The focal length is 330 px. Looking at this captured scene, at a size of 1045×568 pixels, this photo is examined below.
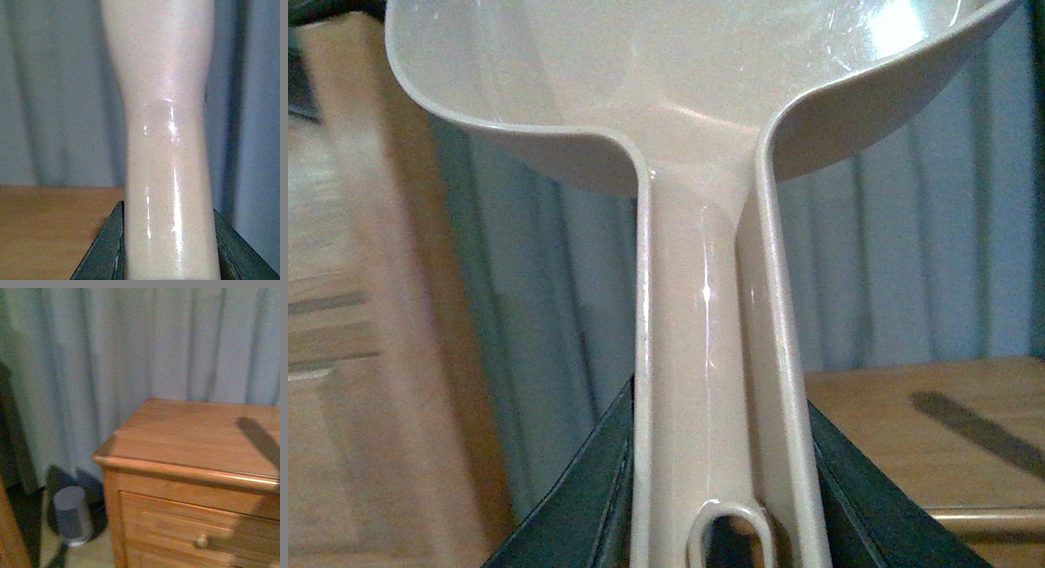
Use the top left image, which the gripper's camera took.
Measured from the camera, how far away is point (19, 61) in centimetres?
62.6

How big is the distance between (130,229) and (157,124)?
27 millimetres

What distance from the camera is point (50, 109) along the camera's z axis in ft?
2.168

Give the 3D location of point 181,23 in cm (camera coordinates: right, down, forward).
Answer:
(1.2, -3.3, 9.4)

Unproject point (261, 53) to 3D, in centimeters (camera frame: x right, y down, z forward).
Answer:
(21.0, -15.0, 57.5)

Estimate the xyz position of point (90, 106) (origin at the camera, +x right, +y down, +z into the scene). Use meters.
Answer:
(-0.097, -0.066, 0.654)

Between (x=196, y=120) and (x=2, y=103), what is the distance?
2.113 feet

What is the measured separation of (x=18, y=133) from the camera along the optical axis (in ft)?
2.255

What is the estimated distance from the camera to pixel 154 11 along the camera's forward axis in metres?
0.095

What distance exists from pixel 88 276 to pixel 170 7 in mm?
73

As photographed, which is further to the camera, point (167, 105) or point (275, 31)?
point (275, 31)

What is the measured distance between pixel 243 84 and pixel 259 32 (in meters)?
0.089

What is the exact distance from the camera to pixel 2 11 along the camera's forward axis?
1.929ft

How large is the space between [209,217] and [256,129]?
0.589 meters

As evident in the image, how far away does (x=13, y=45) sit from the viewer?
613 millimetres

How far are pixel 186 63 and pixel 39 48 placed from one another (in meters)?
0.576

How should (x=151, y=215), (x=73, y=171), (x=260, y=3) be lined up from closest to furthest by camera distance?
(x=151, y=215) < (x=260, y=3) < (x=73, y=171)

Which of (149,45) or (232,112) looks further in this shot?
(232,112)

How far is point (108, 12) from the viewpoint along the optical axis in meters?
0.103

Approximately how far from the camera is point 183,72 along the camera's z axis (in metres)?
0.092

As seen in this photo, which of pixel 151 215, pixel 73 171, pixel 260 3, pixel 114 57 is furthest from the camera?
pixel 73 171

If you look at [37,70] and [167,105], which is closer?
[167,105]

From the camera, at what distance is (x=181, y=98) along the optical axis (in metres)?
0.090
